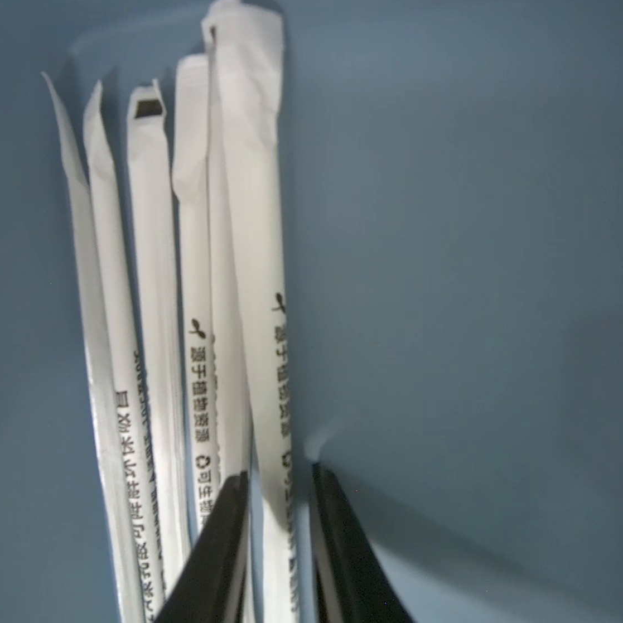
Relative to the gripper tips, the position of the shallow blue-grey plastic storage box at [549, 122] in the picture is higher.
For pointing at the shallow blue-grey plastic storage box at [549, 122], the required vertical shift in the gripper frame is up.
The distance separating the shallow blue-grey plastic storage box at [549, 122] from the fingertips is 10 cm.
